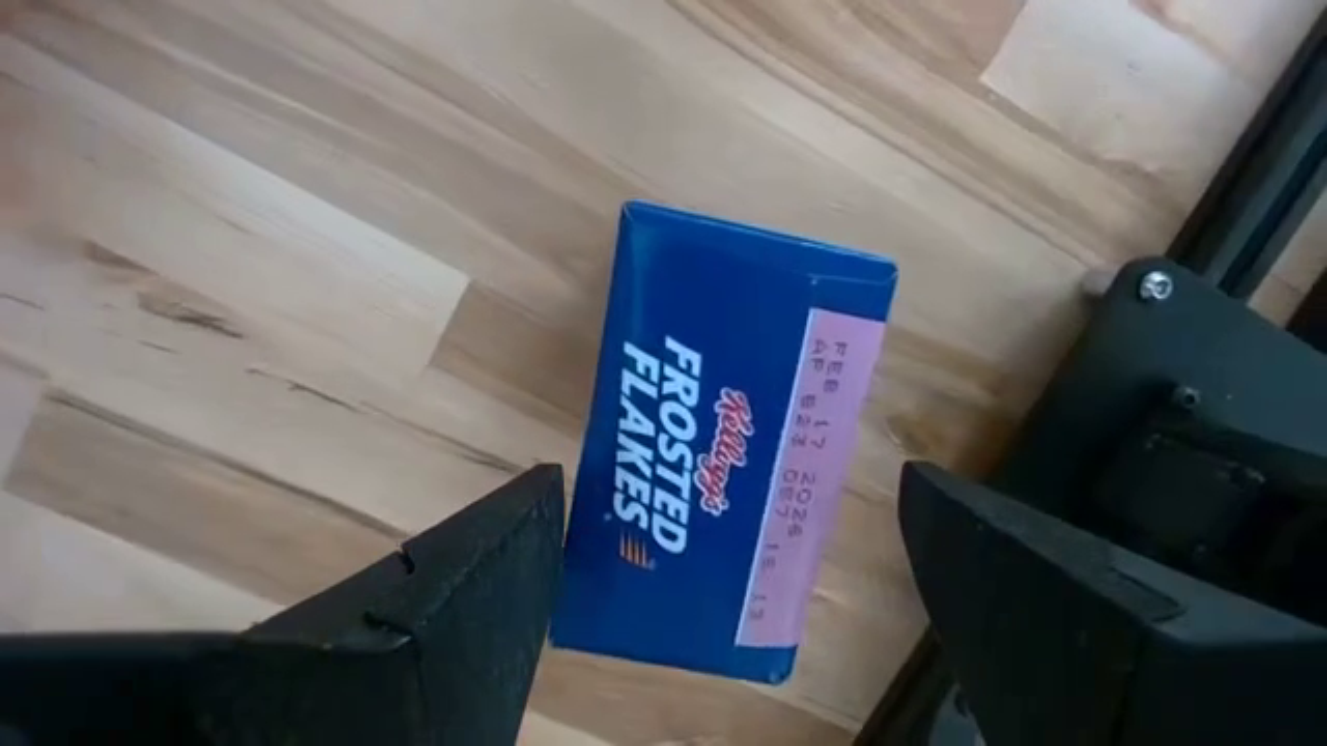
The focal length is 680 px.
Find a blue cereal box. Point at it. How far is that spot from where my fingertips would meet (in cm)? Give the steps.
Where the fingertips would meet: pixel (744, 490), depth ≈ 10.9 cm
Blue cereal box: pixel (749, 307), depth ≈ 10.0 cm
Ahead = object depth - fingertip depth = 10.0 - 10.9 = -0.9 cm
Right of the fingertips ≈ 0.0 cm
Down from the fingertips ≈ -2.8 cm
Straight-line distance = √(ahead² + right² + down²) = √((-0.9)² + 0.0² + (-2.8)²) = 2.9 cm
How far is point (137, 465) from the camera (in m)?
0.221
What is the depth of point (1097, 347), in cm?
21.2
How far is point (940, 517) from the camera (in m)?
0.092
